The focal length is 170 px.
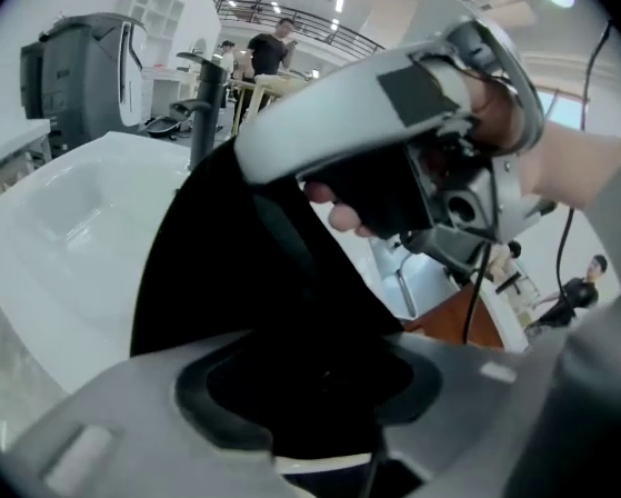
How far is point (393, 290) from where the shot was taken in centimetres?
111.7

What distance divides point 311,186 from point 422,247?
0.663m

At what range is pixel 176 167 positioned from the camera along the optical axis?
242 mm

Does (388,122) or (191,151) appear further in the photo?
(191,151)

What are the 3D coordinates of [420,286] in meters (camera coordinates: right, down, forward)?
(0.903, 0.310, 1.236)

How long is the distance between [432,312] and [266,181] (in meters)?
1.074

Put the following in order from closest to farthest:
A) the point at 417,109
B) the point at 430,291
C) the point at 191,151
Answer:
the point at 417,109 < the point at 191,151 < the point at 430,291

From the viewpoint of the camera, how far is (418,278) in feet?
4.261

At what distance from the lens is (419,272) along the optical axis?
136.3 centimetres

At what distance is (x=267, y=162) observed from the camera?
65mm

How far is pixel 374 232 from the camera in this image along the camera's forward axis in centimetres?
12.0

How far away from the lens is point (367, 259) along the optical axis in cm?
28.0

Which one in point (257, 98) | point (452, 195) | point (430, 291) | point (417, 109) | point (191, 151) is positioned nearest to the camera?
point (417, 109)

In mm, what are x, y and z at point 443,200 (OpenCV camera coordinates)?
(101, -36, 106)

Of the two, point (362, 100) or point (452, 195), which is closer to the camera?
point (362, 100)

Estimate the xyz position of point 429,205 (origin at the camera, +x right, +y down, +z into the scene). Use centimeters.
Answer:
(9.4, -3.4, 11.5)

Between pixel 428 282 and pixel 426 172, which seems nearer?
pixel 426 172

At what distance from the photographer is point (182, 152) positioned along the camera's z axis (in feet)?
0.884

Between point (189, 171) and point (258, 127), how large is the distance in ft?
0.957

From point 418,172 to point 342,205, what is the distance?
0.068m

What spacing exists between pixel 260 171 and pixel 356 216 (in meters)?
0.068

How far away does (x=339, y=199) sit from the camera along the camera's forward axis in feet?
0.350
